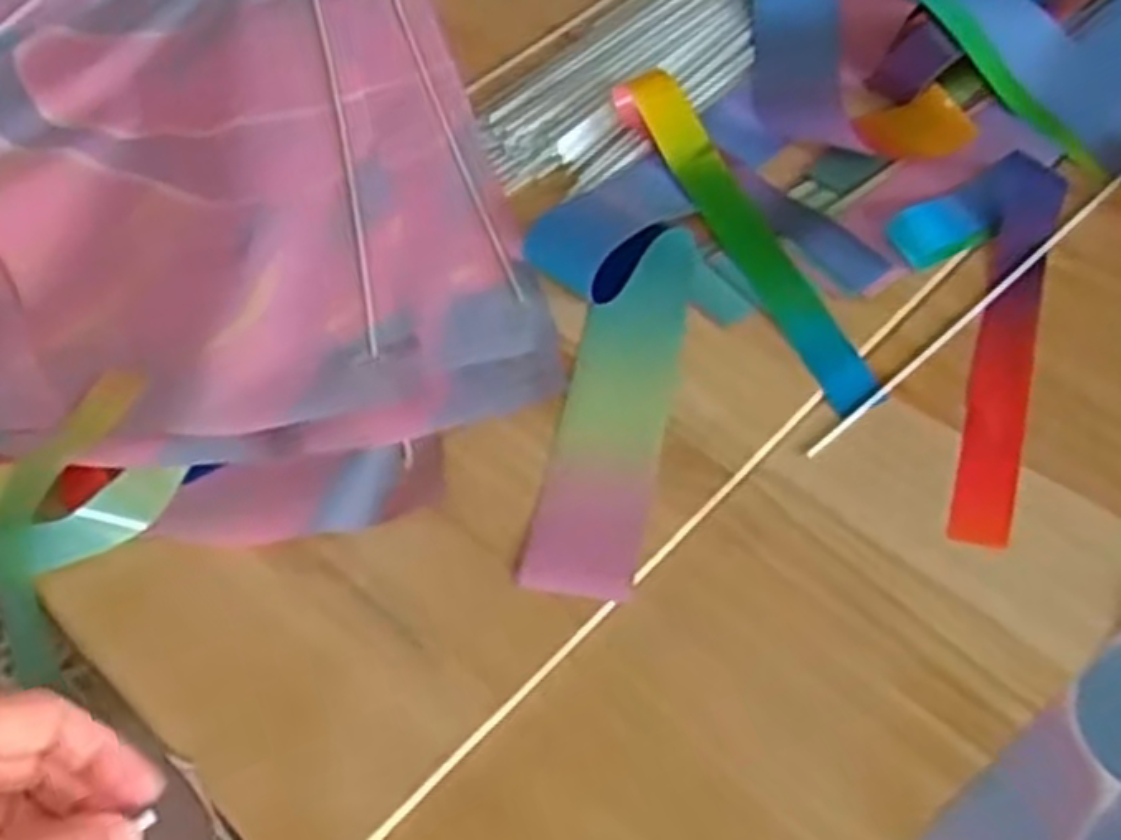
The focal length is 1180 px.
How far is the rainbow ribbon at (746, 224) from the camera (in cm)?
48.1
